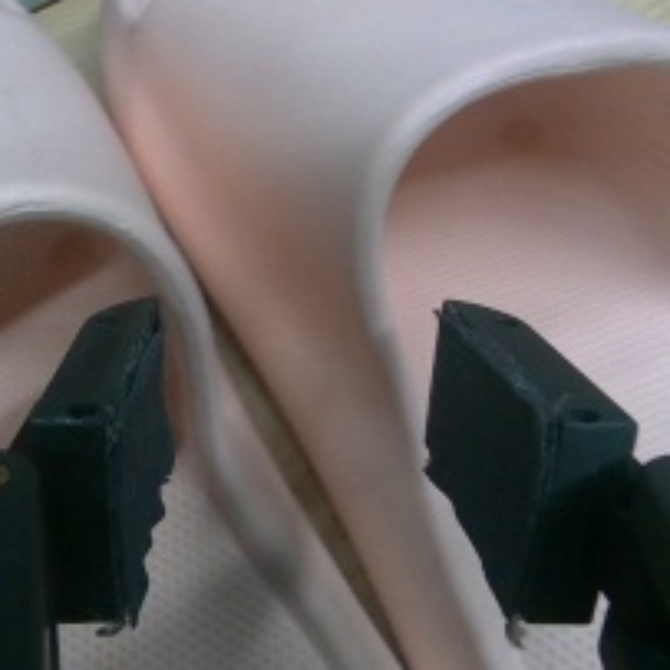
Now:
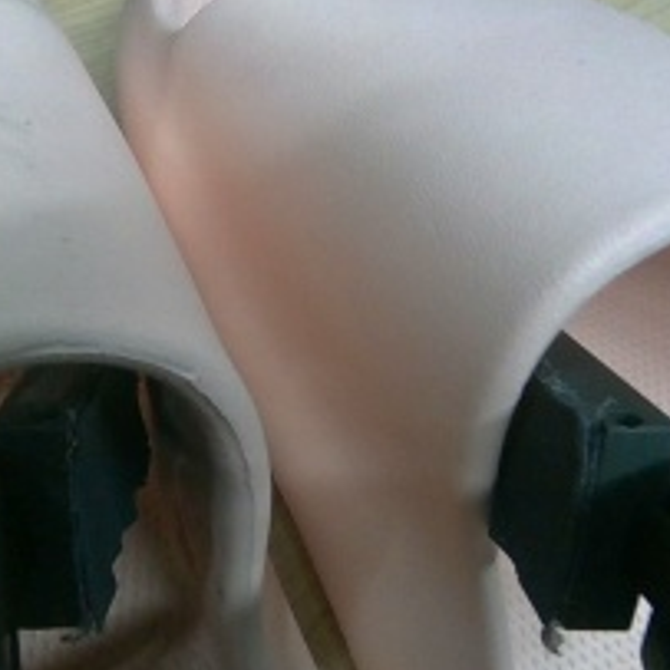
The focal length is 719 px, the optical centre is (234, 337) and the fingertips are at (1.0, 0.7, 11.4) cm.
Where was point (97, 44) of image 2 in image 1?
[86, 47]
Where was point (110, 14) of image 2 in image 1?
[92, 22]
